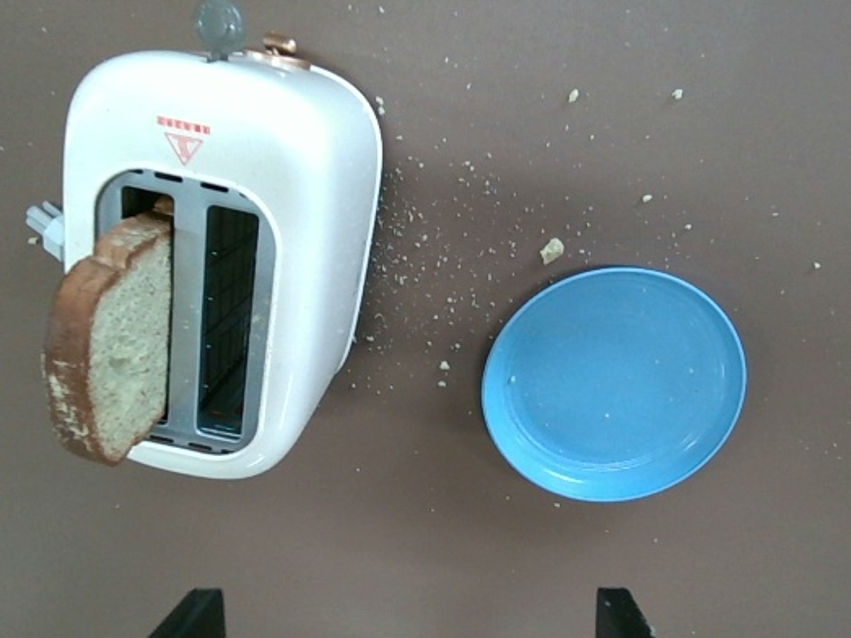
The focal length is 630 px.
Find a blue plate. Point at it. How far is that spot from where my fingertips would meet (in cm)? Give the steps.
Where the fingertips would meet: pixel (413, 602), depth ≈ 16.4 cm
Blue plate: pixel (615, 376), depth ≈ 49.3 cm
Forward = object depth - fingertip depth = 49.3 - 16.4 = 32.9 cm
Right of the fingertips ≈ 13.8 cm
Down from the fingertips ≈ -5.2 cm
Distance = sqrt(forward^2 + right^2 + down^2) = sqrt(32.9^2 + 13.8^2 + (-5.2)^2) = 36.1 cm
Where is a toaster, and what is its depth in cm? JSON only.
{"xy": [261, 144], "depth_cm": 28.3}
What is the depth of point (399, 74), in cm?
41.6
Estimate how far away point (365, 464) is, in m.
0.544
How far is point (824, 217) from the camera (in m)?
0.441
